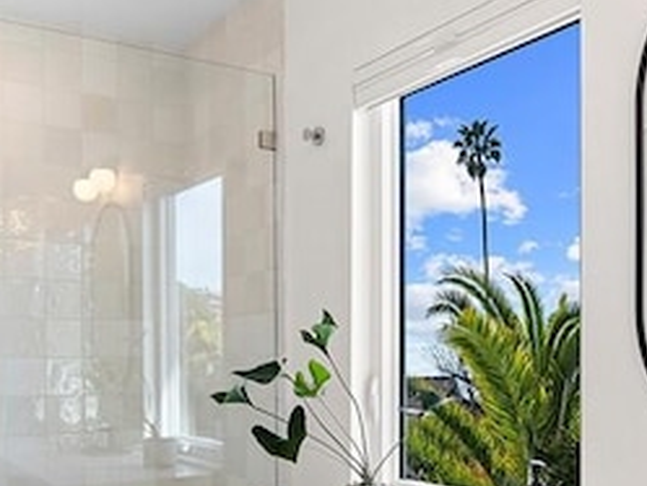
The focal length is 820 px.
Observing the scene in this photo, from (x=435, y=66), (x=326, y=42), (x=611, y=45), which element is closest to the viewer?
(x=611, y=45)

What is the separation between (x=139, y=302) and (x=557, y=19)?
1.49 m

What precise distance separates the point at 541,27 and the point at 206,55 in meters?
1.68

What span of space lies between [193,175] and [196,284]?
0.36 m

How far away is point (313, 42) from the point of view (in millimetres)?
2668

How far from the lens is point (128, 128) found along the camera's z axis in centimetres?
271

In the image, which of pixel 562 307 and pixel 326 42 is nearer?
pixel 562 307

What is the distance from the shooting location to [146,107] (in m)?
2.74

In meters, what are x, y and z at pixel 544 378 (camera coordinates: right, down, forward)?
(0.62, 0.39, 2.30)

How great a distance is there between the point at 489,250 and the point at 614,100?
710 millimetres

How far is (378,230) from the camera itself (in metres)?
2.46

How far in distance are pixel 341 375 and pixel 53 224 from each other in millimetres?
1010

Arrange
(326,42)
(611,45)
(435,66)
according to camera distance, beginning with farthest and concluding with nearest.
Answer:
(326,42) > (435,66) > (611,45)

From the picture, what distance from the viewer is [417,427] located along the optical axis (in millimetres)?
2400

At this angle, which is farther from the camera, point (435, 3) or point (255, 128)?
point (255, 128)

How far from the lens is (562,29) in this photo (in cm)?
197

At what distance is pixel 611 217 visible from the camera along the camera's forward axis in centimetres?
167

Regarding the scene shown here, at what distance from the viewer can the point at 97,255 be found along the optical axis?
2594 mm

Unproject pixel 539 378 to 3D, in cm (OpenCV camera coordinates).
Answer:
(61, 39, 232)

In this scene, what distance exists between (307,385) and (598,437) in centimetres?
75

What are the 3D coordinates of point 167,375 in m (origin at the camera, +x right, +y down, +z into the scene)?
(-0.52, 0.44, 2.66)

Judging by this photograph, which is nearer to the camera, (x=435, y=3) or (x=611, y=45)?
(x=611, y=45)

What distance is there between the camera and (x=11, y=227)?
2.51 meters
